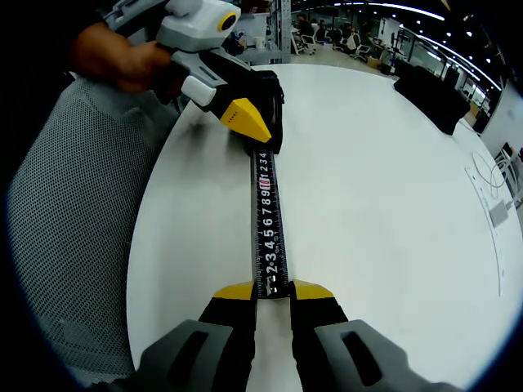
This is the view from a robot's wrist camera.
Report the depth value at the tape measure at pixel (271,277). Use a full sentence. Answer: The tape measure at pixel (271,277) has a depth from the camera of 11.5 cm.
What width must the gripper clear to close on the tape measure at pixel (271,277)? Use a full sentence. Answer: To grasp the tape measure at pixel (271,277), the gripper must open about 2.3 cm.
